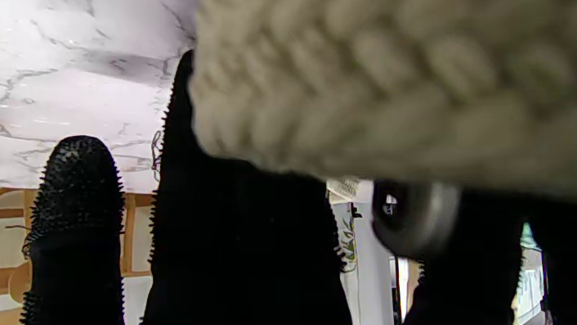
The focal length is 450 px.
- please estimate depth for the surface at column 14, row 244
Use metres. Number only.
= 0.582
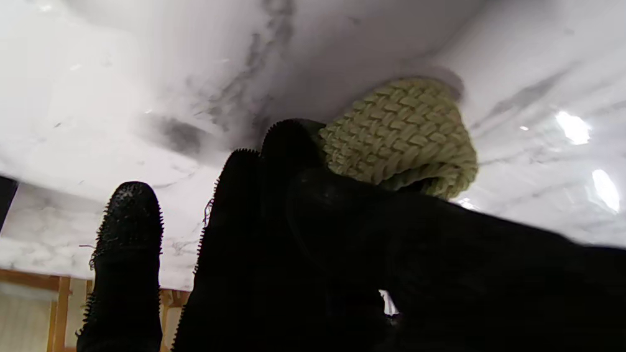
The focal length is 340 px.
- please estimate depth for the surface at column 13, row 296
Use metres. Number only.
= 0.465
